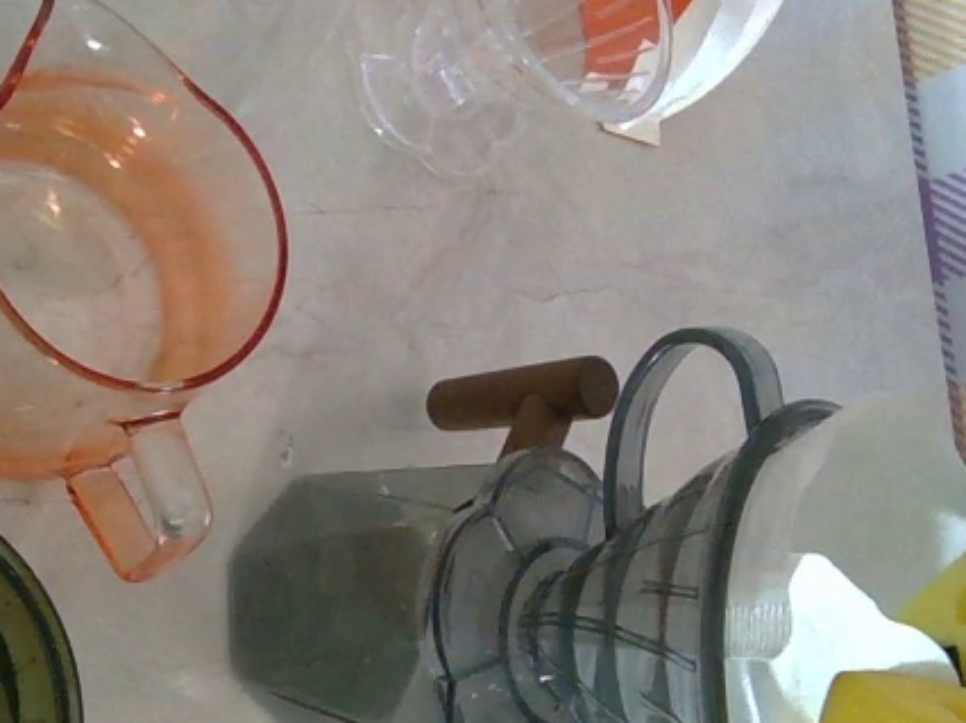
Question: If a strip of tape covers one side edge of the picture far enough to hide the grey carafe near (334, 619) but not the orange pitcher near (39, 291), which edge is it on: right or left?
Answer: right

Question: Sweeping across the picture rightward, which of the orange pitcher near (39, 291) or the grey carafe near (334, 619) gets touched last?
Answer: the grey carafe

